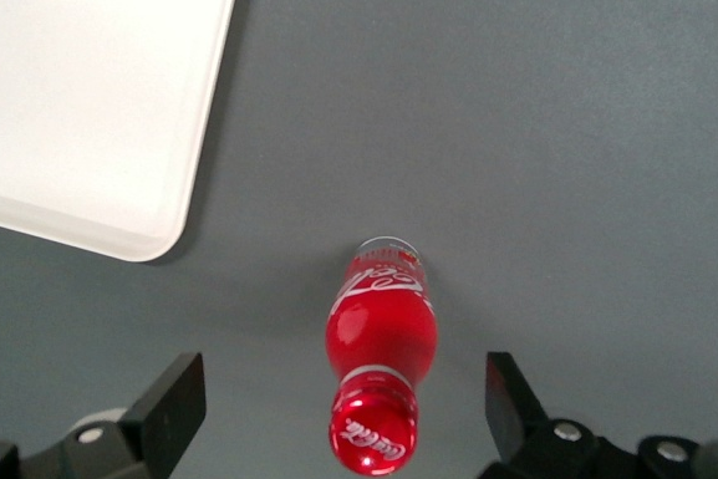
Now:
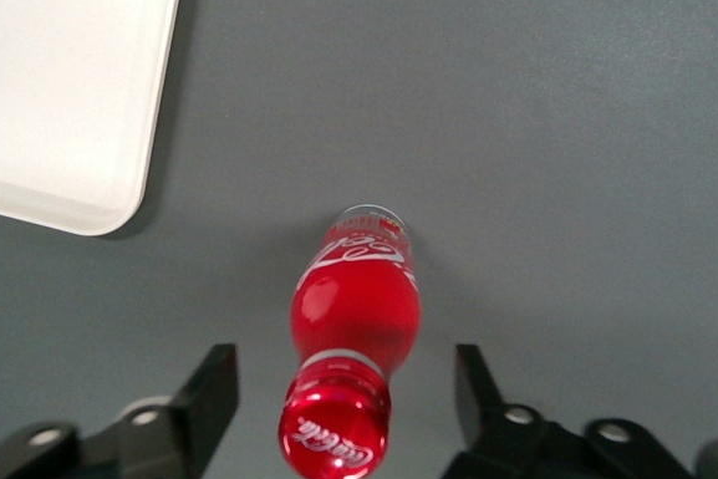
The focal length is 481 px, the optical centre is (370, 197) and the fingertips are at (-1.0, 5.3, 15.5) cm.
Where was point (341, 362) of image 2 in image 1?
[378, 375]
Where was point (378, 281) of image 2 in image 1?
[403, 308]
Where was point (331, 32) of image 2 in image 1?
[356, 83]
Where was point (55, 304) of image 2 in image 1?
[100, 322]
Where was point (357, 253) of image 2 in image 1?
[384, 283]
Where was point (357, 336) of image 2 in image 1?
[388, 354]
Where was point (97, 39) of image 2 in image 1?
[149, 87]
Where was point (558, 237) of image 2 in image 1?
[559, 267]
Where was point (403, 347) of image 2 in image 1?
[425, 364]
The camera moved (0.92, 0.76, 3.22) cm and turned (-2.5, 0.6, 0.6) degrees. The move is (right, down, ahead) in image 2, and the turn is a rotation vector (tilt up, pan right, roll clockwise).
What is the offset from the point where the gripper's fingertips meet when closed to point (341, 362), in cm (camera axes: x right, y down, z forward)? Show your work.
In image 1: (378, 375)
Lens distortion: small
Corrected for the turn = (378, 375) rotated by (2.5, -0.6, -0.6) degrees = (375, 351)
Parallax in x = 375 - 341 = 34 px
Pixels from centre = 375 - 370 = 5 px
Depth = (focal length * move right - pixels from centre * move ahead) / parallax = (481 * 0.92 - 5 * 3.22) / 34 = (442.52 - 16.1) / 34 = 426.42 / 34 = 12.5 cm
Right of the camera = (x - centre x) * depth / focal length = (341 - 370) * 12.5 / 481 = -0.8 cm
Down from the camera = (y - centre y) * depth / focal length = (362 - 197) * 12.5 / 481 = 4.3 cm
From the fingertips = (right, down, depth) - fingertips = (-0.8, 4.3, 12.5) - (-1.0, 5.3, 15.5) = (0.2, -1.0, -3.0) cm
Between the fingers? maybe
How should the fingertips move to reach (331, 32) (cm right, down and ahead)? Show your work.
In image 1: (356, 83)
Lens distortion: small
Corrected for the turn = (356, 83) rotated by (2.5, -0.6, -0.6) degrees = (349, 61)
Parallax in y = 61 - 32 = 29 px
Pixels from centre = 61 - 197 = -136 px
Depth = (focal length * move down - pixels from centre * move ahead) / parallax = (481 * 0.76 - (-136) * 3.22) / 29 = (365.56 - (-437.92)) / 29 = 803.48 / 29 = 27.7 cm
Right of the camera = (x - centre x) * depth / focal length = (331 - 370) * 27.7 / 481 = -2.2 cm
Down from the camera = (y - centre y) * depth / focal length = (32 - 197) * 27.7 / 481 = -9.5 cm
From the fingertips = (right, down, depth) - fingertips = (-2.2, -9.5, 27.7) - (-1.0, 5.3, 15.5) = (-1.2, -14.8, 12.2) cm
Between the fingers? no
